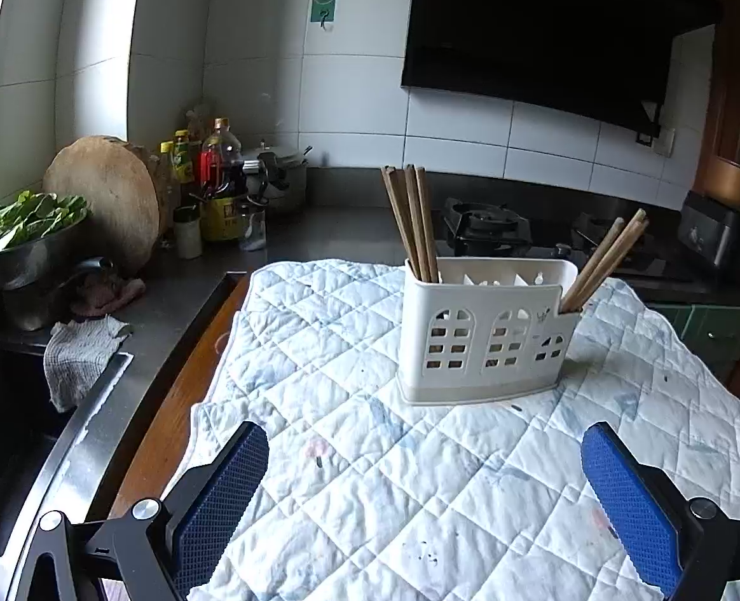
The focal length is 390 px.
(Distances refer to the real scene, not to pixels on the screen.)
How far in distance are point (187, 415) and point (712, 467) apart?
0.586 metres

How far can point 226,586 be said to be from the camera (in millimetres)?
216

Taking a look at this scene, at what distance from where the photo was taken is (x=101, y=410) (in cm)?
38.8

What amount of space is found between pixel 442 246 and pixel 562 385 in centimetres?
52.7

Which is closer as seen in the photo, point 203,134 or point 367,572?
point 367,572

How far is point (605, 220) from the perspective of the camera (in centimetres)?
107.9

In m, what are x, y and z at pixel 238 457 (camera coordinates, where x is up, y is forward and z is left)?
(-0.040, 0.093, 0.036)

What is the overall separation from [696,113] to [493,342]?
148.0 centimetres

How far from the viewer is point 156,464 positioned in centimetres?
32.1

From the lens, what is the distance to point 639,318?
0.578 m

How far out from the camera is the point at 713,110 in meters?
0.930

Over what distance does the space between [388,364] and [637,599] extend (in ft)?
1.197

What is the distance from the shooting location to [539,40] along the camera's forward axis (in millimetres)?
877

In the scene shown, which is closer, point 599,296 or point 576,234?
point 599,296

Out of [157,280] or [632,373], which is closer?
[632,373]

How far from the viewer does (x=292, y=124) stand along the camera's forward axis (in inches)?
43.19

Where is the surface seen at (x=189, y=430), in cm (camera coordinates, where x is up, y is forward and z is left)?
(-13.2, 36.4, 19.3)

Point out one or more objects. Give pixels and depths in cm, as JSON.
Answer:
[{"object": "utensil holder", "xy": [484, 331], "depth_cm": 36.1}]
